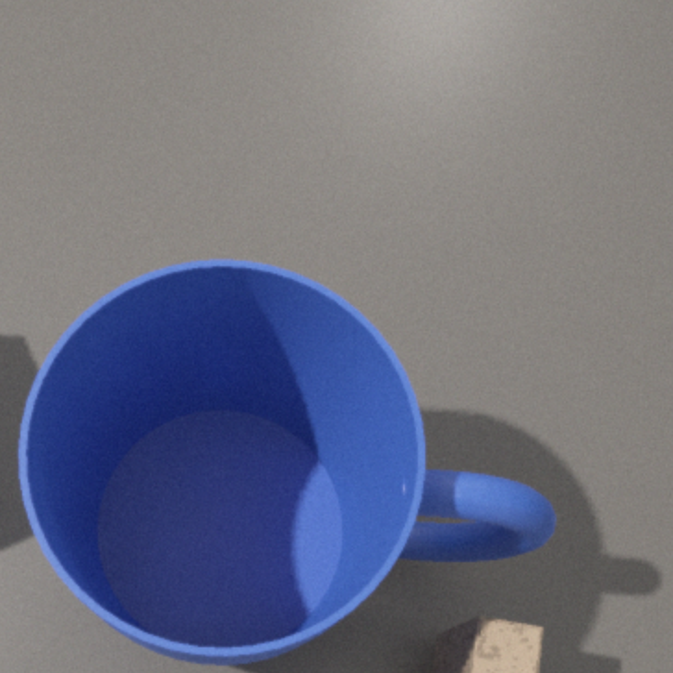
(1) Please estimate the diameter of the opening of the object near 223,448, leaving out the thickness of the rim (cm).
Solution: 7.7
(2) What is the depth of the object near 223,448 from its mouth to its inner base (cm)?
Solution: 9.4
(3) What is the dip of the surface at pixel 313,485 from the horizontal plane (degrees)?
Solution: 0
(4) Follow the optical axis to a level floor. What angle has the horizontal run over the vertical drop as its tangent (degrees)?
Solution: 20
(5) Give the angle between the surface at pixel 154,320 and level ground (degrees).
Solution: 89
